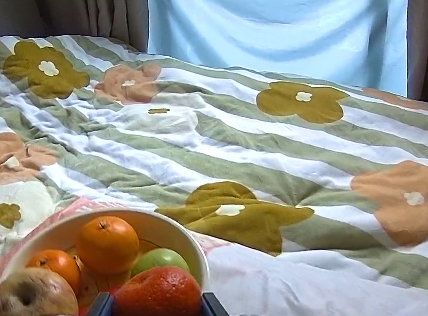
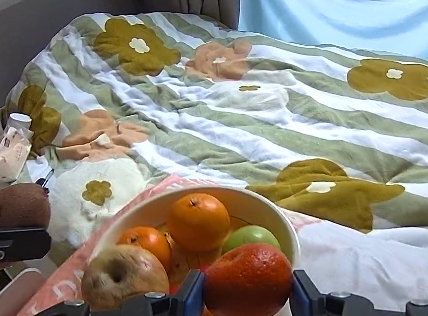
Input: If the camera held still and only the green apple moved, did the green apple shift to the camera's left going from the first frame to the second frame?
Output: no
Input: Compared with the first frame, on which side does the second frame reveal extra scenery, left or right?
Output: left
